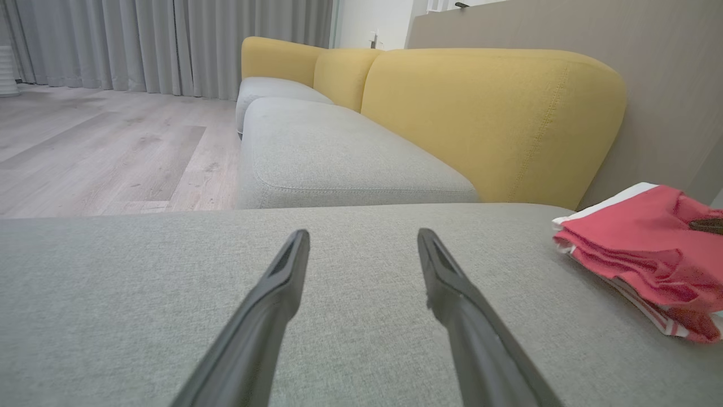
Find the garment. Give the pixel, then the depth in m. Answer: (644, 243), 0.260 m
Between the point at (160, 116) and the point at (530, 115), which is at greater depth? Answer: the point at (160, 116)
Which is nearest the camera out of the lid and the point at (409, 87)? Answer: I don't see the lid anywhere in the frame.
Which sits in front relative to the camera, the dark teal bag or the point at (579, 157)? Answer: I can't see the dark teal bag here.
